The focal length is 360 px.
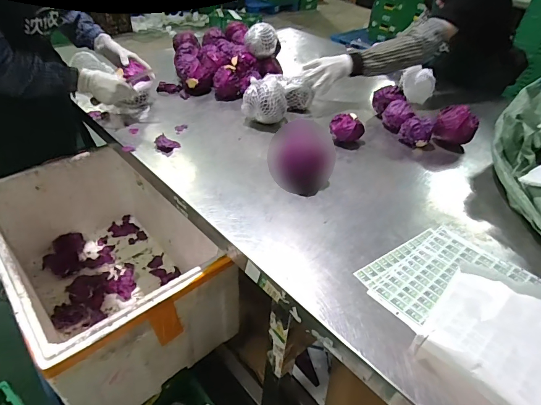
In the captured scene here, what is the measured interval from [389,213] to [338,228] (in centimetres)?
13.3

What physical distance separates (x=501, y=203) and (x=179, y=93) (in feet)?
3.232

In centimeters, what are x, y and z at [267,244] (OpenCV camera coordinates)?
(-0.6, 8.0, 67.6)

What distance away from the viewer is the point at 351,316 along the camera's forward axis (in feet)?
1.865

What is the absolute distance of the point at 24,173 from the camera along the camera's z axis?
3.358 ft

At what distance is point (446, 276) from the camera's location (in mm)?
632

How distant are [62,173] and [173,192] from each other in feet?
1.656

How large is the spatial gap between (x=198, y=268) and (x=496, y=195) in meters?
0.726

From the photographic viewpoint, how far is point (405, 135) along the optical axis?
100.7 cm

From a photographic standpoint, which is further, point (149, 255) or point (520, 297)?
point (149, 255)

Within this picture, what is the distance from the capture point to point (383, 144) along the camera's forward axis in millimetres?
1022

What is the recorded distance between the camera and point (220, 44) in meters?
1.378

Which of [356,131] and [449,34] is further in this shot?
[449,34]

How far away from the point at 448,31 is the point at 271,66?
572 mm

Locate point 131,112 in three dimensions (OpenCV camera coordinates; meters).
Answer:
(-0.408, -0.263, 1.042)

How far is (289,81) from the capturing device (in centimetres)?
108.8

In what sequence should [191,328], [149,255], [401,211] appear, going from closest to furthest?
[401,211] < [191,328] < [149,255]

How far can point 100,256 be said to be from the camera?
1199mm

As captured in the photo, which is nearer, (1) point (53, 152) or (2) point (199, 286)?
(2) point (199, 286)

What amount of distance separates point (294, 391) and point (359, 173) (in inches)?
25.93

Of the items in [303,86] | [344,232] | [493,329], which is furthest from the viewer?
[303,86]

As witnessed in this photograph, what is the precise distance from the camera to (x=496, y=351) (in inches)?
20.67

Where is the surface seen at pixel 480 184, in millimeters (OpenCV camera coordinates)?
(527, -46, 894)
